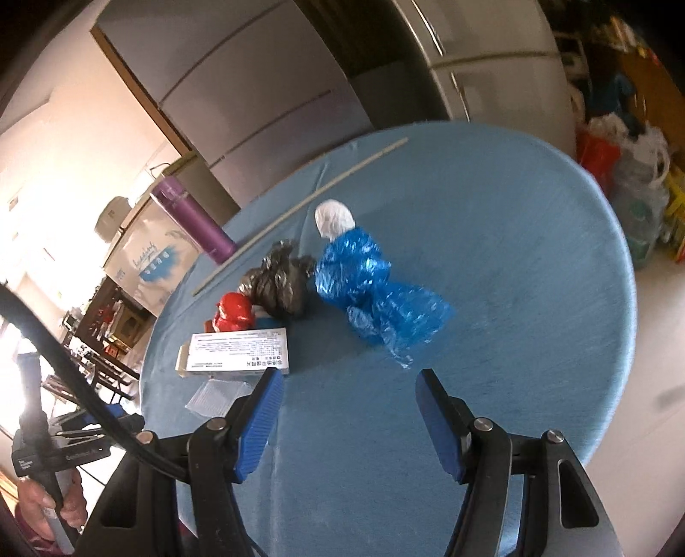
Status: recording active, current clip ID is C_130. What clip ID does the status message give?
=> The current clip ID is C_130.
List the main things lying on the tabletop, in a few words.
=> Crumpled bags, a small box, a bottle, a long thin stick
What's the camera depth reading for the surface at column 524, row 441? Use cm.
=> 6.4
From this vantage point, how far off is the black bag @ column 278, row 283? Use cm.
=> 25.9
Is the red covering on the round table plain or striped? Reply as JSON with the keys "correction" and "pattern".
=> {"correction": "The table covering is blue, not red.", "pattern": "plain"}
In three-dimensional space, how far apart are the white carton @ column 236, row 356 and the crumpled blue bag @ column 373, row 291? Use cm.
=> 13.8
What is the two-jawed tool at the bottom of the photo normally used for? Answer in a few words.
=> Gripping and picking up objects
